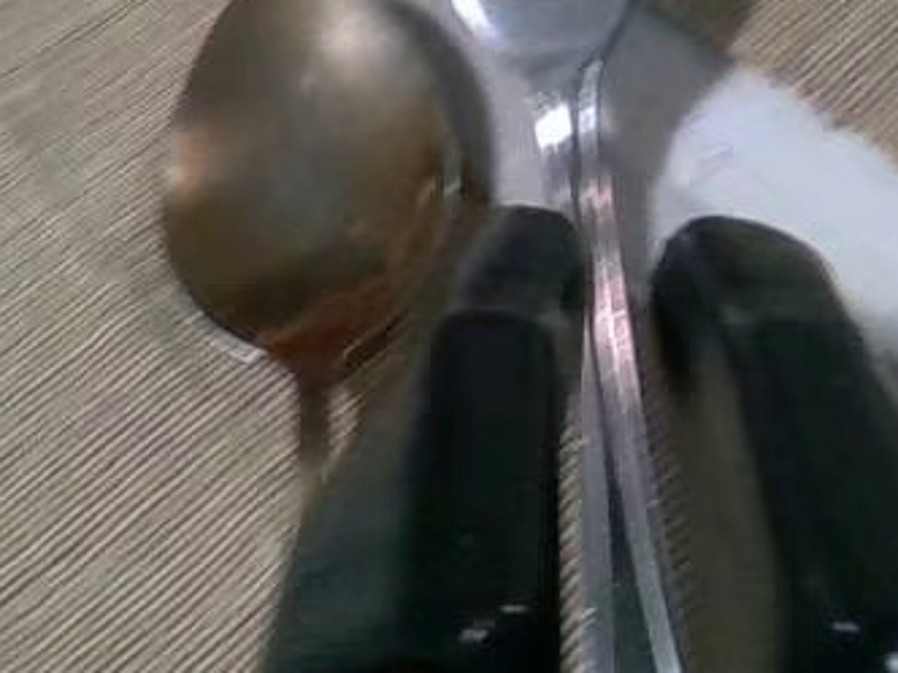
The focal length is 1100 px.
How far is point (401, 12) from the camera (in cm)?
17.5
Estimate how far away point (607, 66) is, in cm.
15.9
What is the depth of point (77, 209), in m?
0.16
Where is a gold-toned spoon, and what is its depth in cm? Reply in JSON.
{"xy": [306, 158], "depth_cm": 15.4}
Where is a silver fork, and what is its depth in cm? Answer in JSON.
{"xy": [558, 44], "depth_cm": 14.7}
